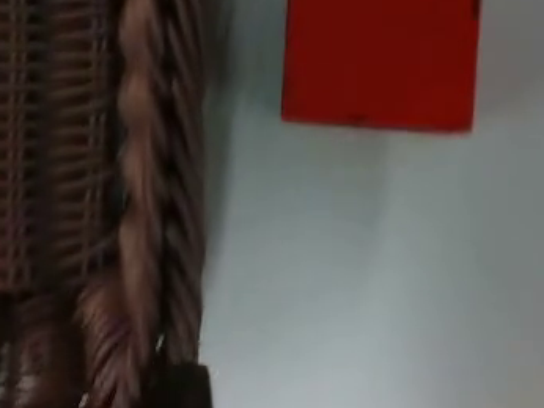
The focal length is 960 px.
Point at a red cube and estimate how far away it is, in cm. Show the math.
Position in the image: (384, 7)
Edges: (289, 22), (479, 34)
Span in pixels = √((479 − 289)² + (34 − 22)²) = 190 px
Real span ≈ 4.7 cm
Depth = focal length × real span / span in pixels = 960 × 4.7 / 190 = 23.7 cm
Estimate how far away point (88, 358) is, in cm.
25.0
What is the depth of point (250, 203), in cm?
29.0
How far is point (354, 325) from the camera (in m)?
0.29
